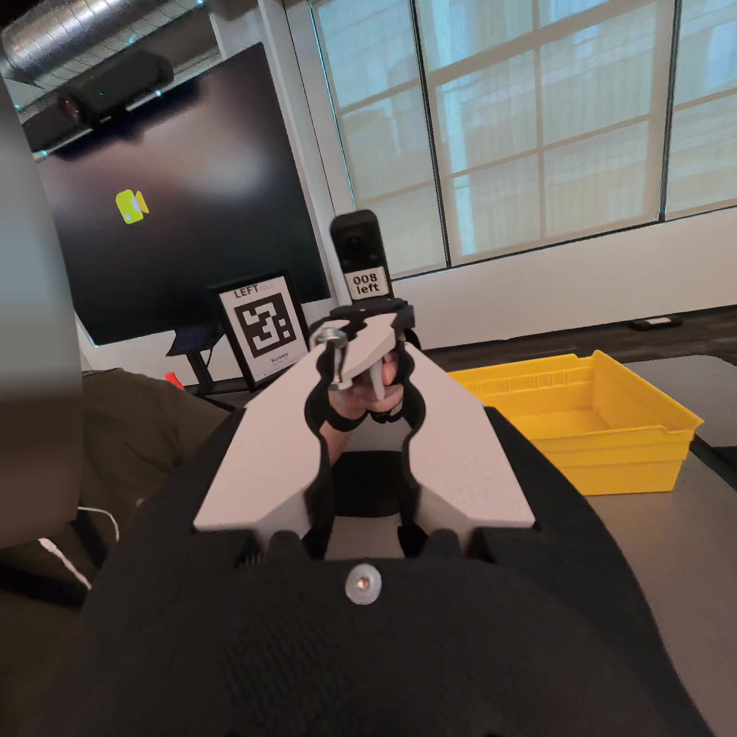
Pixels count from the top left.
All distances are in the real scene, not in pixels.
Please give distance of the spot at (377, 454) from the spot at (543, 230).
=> 2.73 metres
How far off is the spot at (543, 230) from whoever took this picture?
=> 2.50 metres
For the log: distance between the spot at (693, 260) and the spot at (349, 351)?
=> 3.31 metres
